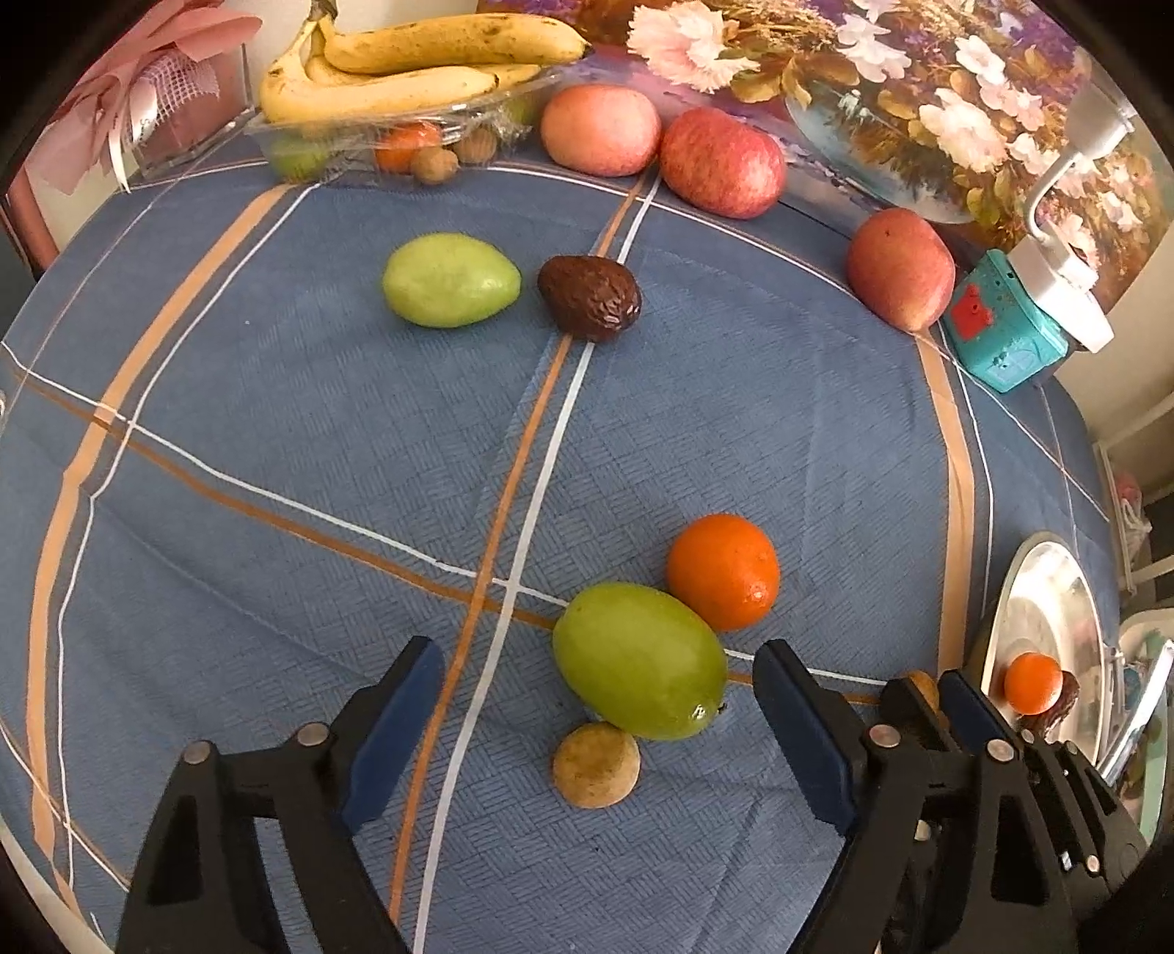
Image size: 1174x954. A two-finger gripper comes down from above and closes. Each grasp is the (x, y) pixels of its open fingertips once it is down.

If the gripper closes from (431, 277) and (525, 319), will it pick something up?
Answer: No

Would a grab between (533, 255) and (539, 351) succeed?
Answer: No

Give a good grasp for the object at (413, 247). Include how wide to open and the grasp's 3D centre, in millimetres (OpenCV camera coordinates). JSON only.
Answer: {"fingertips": [[393, 374], [508, 244]], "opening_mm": 83, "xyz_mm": [-54, -84, 156]}

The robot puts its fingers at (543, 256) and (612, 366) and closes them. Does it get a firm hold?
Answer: Yes

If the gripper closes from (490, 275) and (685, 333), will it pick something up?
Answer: No

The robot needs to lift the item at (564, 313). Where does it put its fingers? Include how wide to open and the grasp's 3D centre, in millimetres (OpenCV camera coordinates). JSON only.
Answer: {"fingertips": [[524, 246], [643, 382]], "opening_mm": 88, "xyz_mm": [-6, -84, 167]}

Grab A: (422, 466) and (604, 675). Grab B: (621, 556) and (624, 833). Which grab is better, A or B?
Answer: B

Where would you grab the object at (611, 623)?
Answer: [[519, 700], [734, 691]]

